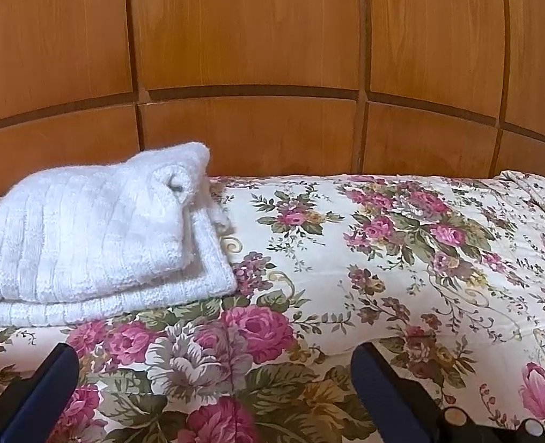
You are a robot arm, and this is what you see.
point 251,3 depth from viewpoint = 493mm
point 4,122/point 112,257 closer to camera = point 112,257
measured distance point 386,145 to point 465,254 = 353mm
